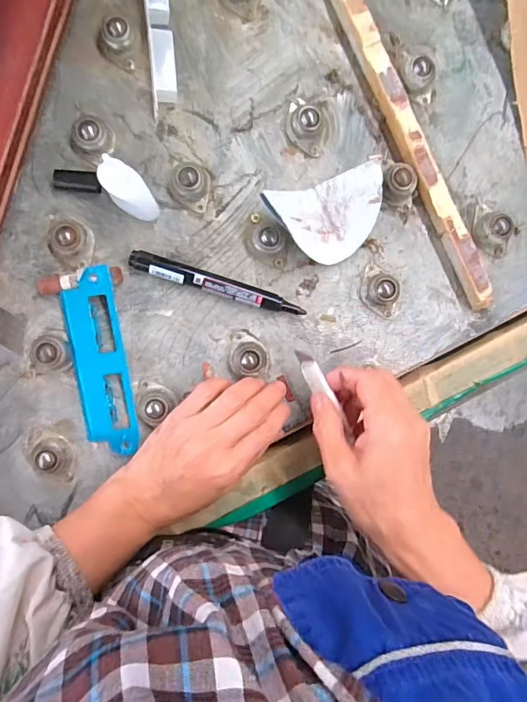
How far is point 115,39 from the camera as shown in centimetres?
32.6

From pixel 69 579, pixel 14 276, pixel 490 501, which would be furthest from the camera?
pixel 490 501

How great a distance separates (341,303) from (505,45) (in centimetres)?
25.3

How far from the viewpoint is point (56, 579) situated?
0.263 metres

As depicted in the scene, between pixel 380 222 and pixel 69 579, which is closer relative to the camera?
pixel 69 579

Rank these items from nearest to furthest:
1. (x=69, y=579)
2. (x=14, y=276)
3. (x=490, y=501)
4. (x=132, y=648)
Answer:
1. (x=132, y=648)
2. (x=69, y=579)
3. (x=14, y=276)
4. (x=490, y=501)

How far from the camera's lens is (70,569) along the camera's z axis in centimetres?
27.1

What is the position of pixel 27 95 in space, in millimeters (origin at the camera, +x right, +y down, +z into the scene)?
(-159, -172, 300)

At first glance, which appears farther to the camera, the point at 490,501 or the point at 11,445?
the point at 490,501

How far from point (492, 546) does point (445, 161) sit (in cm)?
129.1

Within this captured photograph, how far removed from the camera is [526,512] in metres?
1.311

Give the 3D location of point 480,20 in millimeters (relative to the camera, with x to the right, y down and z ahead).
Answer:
(179, -274, 368)

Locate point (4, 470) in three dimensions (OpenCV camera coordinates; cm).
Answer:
(-19.7, 9.1, 34.0)

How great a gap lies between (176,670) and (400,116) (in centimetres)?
37.5

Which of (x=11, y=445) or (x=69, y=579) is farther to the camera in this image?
(x=11, y=445)

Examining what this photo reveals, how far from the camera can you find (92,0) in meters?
0.338

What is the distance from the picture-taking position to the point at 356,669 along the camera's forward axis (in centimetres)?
16.4

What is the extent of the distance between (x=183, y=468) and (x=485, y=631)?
0.618 feet

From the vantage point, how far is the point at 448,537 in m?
0.282

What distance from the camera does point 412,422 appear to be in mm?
282

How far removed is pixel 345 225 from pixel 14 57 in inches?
10.01

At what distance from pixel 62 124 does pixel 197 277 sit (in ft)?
0.502

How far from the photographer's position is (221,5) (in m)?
0.343
